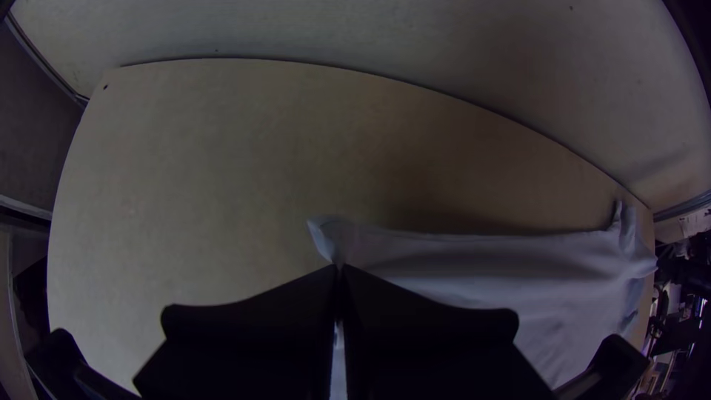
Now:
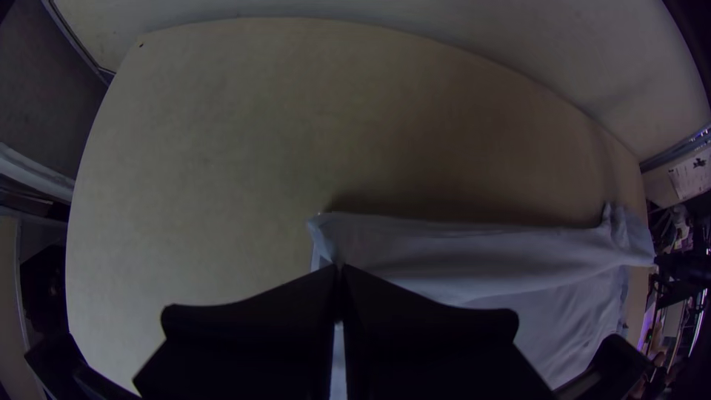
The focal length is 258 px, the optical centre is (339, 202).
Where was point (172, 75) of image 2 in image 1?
[130, 143]
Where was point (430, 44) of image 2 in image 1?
[464, 106]
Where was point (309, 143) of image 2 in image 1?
[292, 275]
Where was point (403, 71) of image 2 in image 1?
[426, 155]
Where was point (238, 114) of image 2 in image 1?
[203, 222]
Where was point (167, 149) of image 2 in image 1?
[128, 253]
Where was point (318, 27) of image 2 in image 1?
[316, 77]
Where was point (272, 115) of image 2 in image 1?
[245, 230]
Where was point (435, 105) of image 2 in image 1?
[461, 207]
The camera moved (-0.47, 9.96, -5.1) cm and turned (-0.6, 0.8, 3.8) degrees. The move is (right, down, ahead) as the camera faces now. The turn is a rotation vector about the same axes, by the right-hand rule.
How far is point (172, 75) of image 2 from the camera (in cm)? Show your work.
Same point in image 1: (130, 143)
Lens distortion: too large to triangulate
Depth: about 21.3 cm
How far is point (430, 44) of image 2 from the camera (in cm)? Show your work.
Same point in image 1: (464, 106)
Lens distortion: too large to triangulate
Depth: about 26.8 cm
